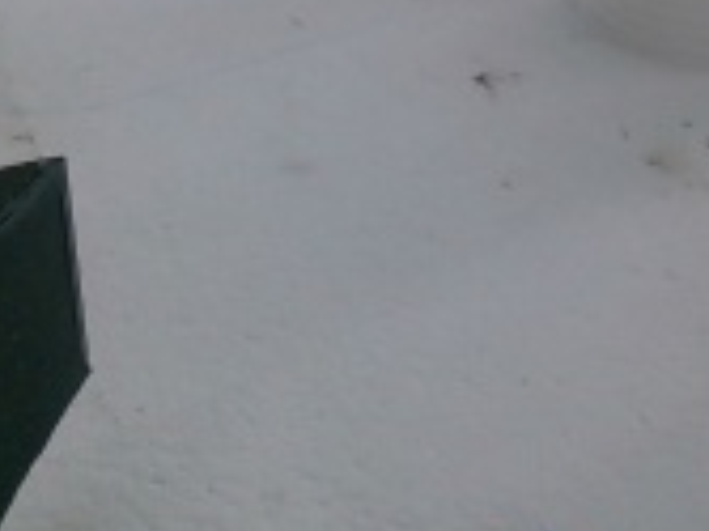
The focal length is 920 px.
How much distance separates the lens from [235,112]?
0.734 feet

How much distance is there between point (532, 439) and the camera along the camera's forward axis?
154 millimetres

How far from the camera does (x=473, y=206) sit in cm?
19.9

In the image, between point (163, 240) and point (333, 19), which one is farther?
point (333, 19)

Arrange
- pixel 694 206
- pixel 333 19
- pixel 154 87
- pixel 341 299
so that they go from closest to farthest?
pixel 341 299
pixel 694 206
pixel 154 87
pixel 333 19

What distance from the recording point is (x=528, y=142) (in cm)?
21.7

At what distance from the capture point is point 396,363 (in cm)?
16.5

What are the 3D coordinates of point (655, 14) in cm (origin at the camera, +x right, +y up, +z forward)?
(8.1, 6.7, 24.0)

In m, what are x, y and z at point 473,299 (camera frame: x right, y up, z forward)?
(0.023, -0.006, 0.178)

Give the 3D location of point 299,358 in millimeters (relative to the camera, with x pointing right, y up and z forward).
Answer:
(-10, -16, 165)

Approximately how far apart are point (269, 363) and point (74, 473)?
0.04 meters

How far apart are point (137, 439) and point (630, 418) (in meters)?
0.08

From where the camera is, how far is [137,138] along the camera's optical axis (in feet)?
0.70

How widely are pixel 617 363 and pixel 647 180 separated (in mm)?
58

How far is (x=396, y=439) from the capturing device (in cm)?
15.3

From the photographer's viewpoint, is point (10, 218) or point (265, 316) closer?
point (10, 218)

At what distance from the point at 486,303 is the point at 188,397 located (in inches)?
2.28

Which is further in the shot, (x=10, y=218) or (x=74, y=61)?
(x=74, y=61)

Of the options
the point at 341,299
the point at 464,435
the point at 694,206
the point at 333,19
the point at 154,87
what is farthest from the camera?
the point at 333,19

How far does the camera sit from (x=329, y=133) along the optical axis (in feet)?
0.71

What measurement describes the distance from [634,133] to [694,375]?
0.251 ft

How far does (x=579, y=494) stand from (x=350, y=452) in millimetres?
37

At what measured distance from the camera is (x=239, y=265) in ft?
0.60
